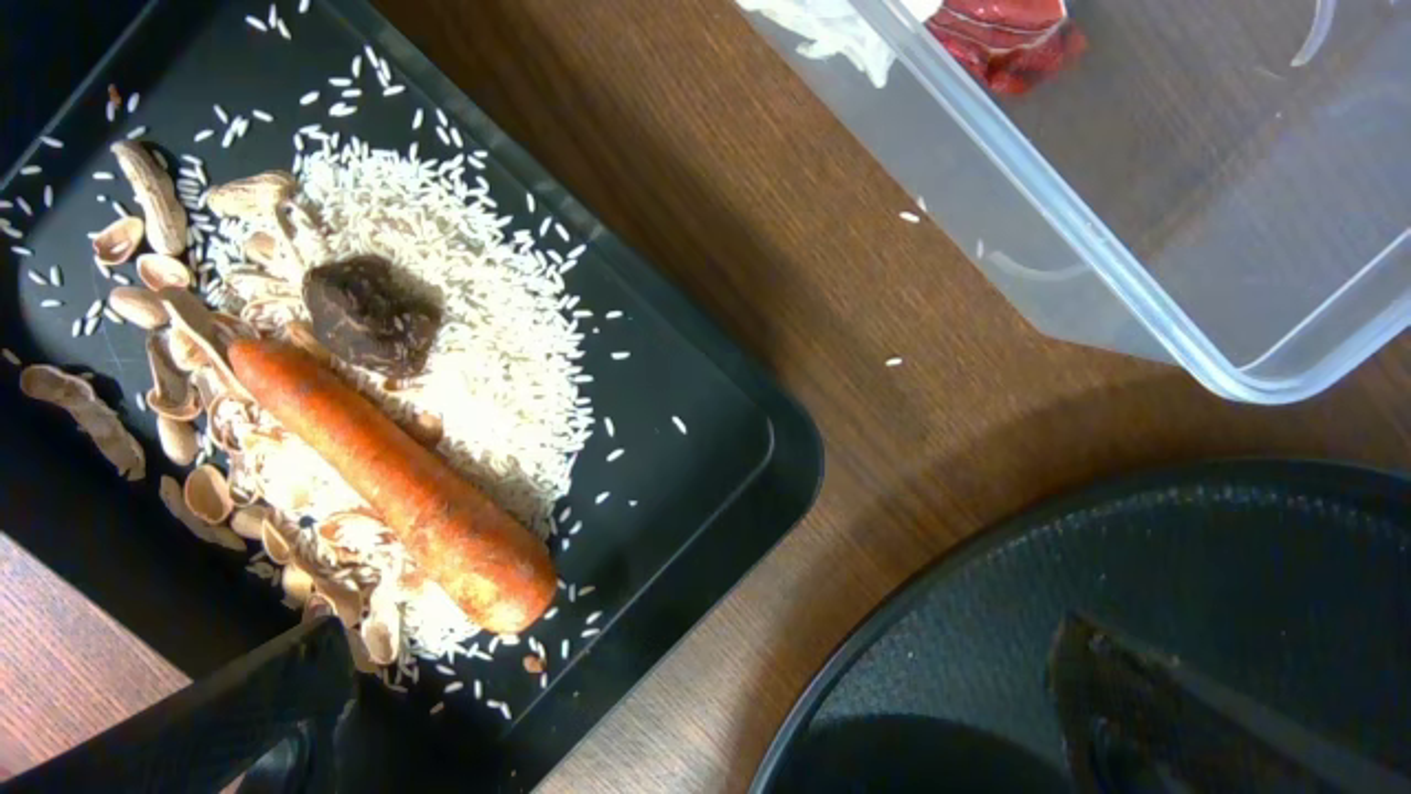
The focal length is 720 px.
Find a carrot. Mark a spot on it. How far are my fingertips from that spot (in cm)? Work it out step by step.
Where the fingertips would meet: at (702, 653), depth ≈ 9.5 cm
Carrot: at (389, 477), depth ≈ 22.4 cm
Ahead = object depth − fingertip depth = 22.4 − 9.5 = 12.9 cm
Right of the fingertips ≈ -10.0 cm
Down from the fingertips ≈ -0.9 cm
Straight-line distance = √(ahead² + right² + down²) = √(12.9² + (-10.0)² + (-0.9)²) = 16.3 cm
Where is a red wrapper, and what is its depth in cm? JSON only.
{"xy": [1004, 34], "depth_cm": 22.4}
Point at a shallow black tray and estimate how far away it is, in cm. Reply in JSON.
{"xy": [728, 420], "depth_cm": 25.0}
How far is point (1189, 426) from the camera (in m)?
0.26
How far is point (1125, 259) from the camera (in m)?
0.15
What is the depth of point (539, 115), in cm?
23.8
